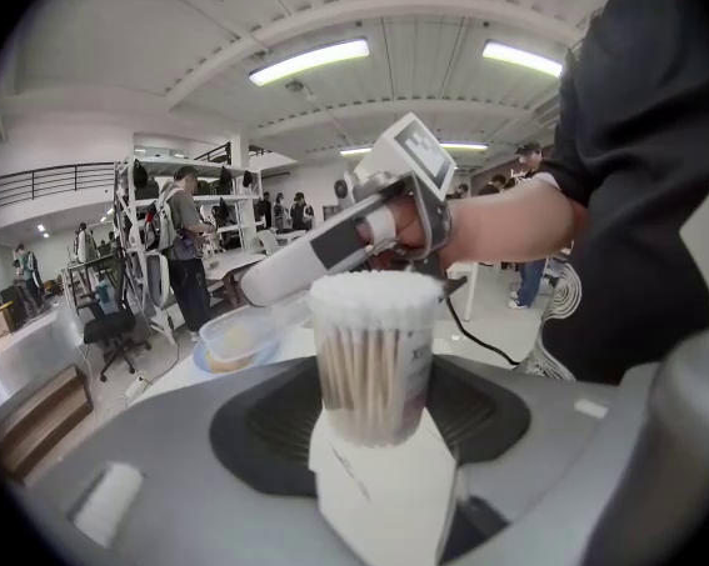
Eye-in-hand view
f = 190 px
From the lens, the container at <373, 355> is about 6 cm away.
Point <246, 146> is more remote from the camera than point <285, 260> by 266 cm.
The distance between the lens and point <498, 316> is 176 cm.
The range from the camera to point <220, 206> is 205 cm.
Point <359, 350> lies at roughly 6 cm from the camera.
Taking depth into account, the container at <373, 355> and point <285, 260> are 7 cm apart.
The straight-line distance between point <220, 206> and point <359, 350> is 283 cm.
